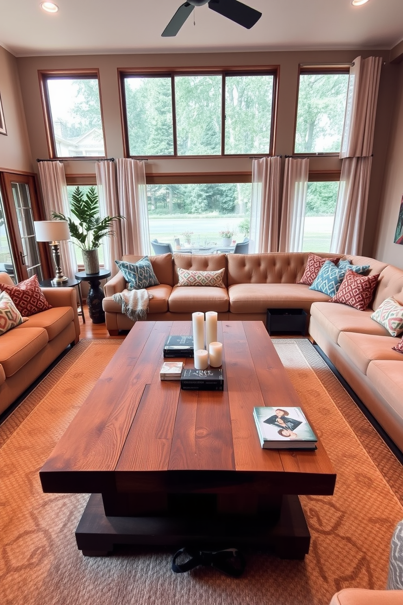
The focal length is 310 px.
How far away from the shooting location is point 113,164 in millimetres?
4293

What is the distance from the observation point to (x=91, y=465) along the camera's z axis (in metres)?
1.20

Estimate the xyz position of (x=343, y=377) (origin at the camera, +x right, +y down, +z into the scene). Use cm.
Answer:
(118, 63, 259)

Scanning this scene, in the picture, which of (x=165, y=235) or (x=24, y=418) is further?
(x=165, y=235)

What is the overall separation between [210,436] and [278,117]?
170 inches

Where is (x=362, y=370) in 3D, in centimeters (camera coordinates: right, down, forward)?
(111, 47, 215)

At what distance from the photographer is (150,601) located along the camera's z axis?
121 centimetres

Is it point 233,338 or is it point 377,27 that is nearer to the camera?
point 233,338

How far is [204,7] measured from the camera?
3.01 metres

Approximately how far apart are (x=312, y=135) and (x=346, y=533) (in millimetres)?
4535

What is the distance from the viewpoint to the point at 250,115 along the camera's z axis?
14.1ft

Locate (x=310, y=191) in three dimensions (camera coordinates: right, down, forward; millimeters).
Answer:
(1585, -1614, 4543)

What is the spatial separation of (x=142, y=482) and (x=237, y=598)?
23.6 inches

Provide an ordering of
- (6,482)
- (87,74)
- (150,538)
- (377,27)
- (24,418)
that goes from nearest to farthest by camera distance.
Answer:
(150,538) → (6,482) → (24,418) → (377,27) → (87,74)

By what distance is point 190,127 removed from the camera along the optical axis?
4.34 m

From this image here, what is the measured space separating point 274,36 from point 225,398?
4.24 meters

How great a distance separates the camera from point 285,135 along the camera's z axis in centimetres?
426

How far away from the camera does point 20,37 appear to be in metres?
3.57

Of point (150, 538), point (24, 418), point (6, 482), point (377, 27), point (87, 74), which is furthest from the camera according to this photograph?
point (87, 74)

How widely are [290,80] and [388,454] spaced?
14.5 feet

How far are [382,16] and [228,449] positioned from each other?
4.49 metres

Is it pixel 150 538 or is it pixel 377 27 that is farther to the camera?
pixel 377 27

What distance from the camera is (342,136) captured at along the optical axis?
13.9ft
